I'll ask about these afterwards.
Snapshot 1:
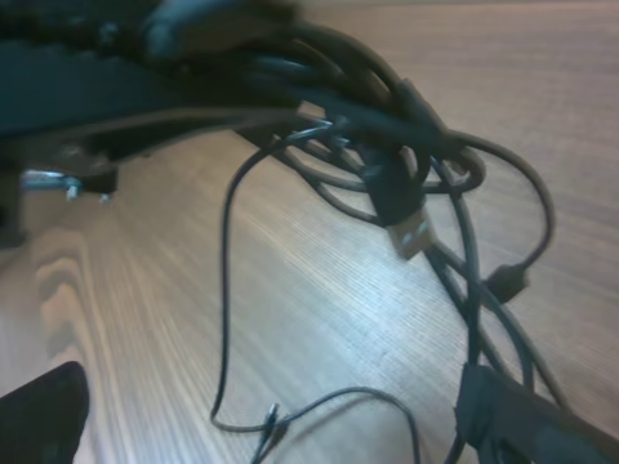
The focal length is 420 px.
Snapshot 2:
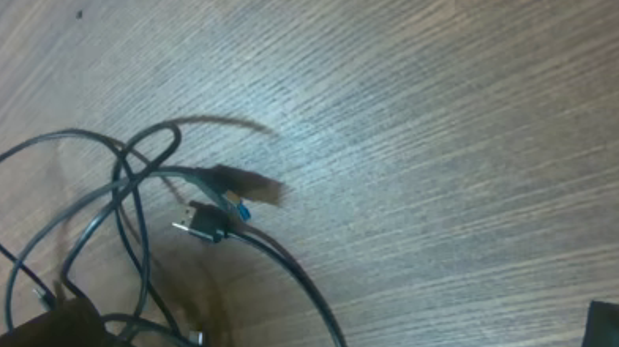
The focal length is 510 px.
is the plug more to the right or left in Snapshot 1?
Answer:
Right.
